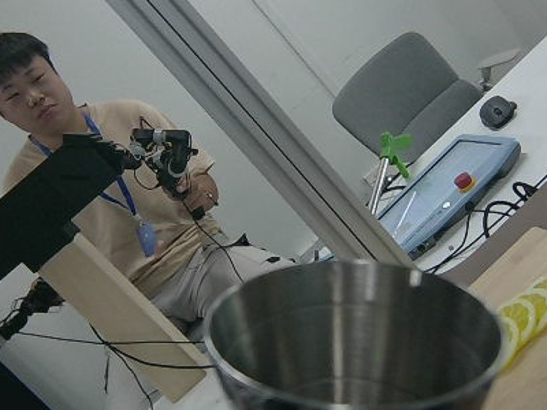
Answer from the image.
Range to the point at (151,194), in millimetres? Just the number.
1749

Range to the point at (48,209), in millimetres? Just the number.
1240

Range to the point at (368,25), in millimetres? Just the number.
2671

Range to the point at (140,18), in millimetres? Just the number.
625

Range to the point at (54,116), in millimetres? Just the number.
1630

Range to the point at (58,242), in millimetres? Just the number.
1258

